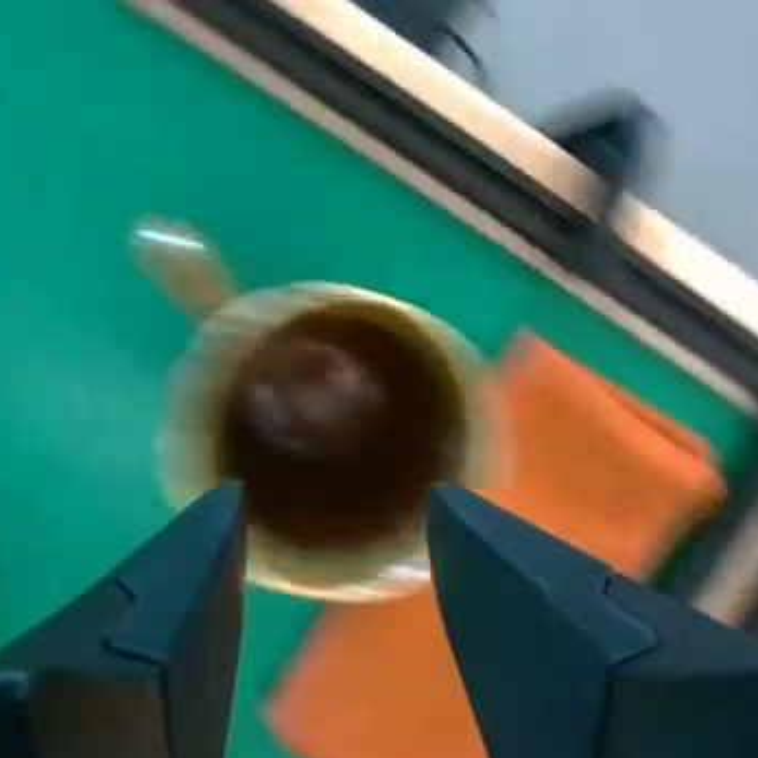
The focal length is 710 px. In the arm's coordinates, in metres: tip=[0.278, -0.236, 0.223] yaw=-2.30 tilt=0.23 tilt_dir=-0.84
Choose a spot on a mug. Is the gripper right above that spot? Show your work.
Mug: pixel (357, 569)
Where the gripper would land: (302, 376)
Gap right in the picture ≈ 0.016 m
Gap up in the picture ≈ -0.060 m
Picture right, in the arm's axes = (cos(yaw), sin(yaw)) = (cos(-2.30), sin(-2.30)) = (-0.666, -0.746)
Picture up, in the arm's axes = (-sin(yaw), cos(yaw)) = (0.746, -0.666)
Move = gap right × picture right + gap up × picture up = 0.016 × (-0.666, -0.746) + (-0.060) × (0.746, -0.666) = (-0.055, 0.028) m
New position = tip + move = (0.278, -0.236) + (-0.055, 0.028) = (0.223, -0.208) m
Length of the move = √((-0.055)² + 0.028²) = 0.062 m
Lined up (within 0.02 m)? 0.062 ≥ 0.02, so no
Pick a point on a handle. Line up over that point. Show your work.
Handle: pixel (175, 254)
Where the gripper would land: (302, 376)
Gap right in the picture ≈ -0.059 m
Gap up in the picture ≈ 0.056 m
Picture right, in the arm's axes = (cos(yaw), sin(yaw)) = (cos(-2.30), sin(-2.30)) = (-0.666, -0.746)
Picture up, in the arm's axes = (-sin(yaw), cos(yaw)) = (0.746, -0.666)
Move = gap right × picture right + gap up × picture up = -0.059 × (-0.666, -0.746) + 0.056 × (0.746, -0.666) = (0.081, 0.007) m
New position = tip + move = (0.278, -0.236) + (0.081, 0.007) = (0.359, -0.229) m
Length of the move = √(0.081² + 0.007²) = 0.081 m
Lined up before the move (within 0.02 m)? 0.081 ≥ 0.02, so no
